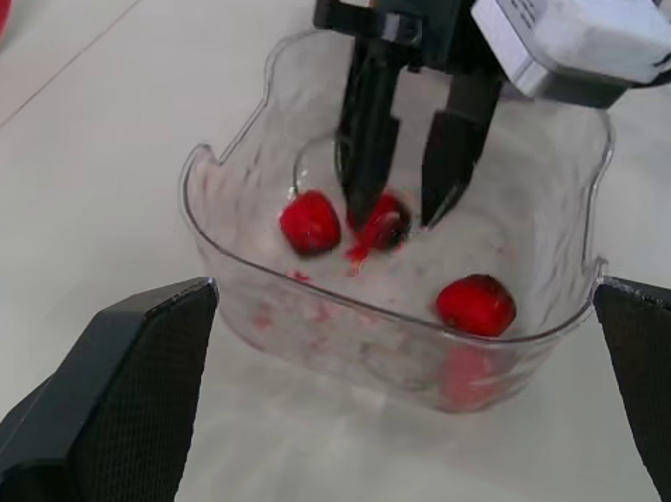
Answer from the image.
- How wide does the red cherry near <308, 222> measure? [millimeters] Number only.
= 27
